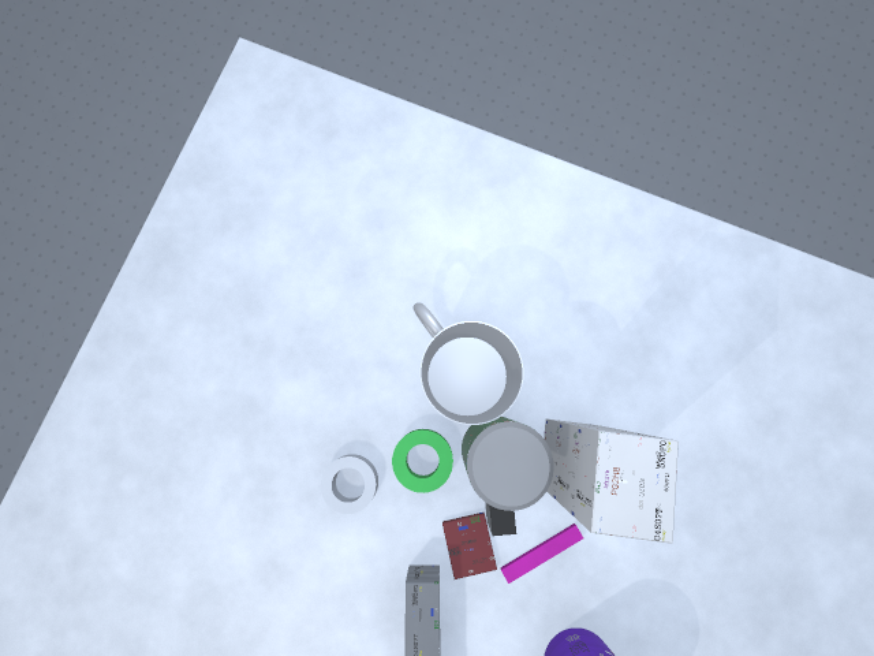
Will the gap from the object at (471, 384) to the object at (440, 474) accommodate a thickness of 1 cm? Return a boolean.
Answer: True
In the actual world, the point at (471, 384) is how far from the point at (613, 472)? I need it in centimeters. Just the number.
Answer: 20
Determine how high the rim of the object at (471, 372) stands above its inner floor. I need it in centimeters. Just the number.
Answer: 8
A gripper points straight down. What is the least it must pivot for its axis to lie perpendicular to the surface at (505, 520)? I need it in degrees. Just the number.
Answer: 0
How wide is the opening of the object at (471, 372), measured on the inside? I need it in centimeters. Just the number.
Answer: 9
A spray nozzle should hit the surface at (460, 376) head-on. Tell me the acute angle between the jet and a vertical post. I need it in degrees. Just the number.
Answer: 0
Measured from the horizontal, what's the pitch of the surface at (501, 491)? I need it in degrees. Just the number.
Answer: 0
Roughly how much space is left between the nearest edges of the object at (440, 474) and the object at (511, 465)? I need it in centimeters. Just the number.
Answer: 1
